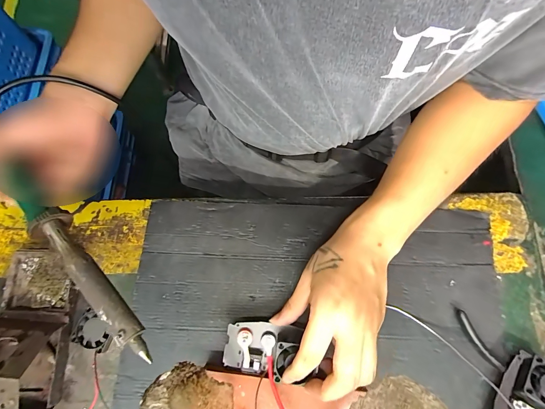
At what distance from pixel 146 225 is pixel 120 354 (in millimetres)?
145

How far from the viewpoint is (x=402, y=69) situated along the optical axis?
0.672ft

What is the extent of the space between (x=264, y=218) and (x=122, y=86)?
0.725 feet

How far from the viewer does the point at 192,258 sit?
0.35 meters

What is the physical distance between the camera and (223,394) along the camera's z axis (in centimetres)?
28.1

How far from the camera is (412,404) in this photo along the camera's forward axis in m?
0.23

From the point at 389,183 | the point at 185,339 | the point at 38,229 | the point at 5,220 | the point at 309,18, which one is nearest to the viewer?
the point at 309,18

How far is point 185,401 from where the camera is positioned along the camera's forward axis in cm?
24.2

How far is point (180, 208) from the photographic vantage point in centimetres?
36.7

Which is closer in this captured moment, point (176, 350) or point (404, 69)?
point (404, 69)

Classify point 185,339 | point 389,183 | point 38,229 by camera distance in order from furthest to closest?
point 185,339
point 389,183
point 38,229

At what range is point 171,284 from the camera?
34.5 centimetres

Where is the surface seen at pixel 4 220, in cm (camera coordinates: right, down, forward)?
(-32.9, 2.0, 36.6)

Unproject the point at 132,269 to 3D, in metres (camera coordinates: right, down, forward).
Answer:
(-0.166, 0.077, 0.354)

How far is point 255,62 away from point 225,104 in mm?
122

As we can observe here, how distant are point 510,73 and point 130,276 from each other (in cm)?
42.8

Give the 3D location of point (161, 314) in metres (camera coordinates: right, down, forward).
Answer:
(-0.125, 0.124, 0.335)

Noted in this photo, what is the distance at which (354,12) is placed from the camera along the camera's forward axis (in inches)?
6.81

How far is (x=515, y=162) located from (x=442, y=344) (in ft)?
0.82

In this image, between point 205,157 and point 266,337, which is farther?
point 205,157

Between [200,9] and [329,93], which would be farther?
[329,93]

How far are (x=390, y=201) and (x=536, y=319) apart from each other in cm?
22.5

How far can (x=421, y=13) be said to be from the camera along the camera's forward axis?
0.16 meters
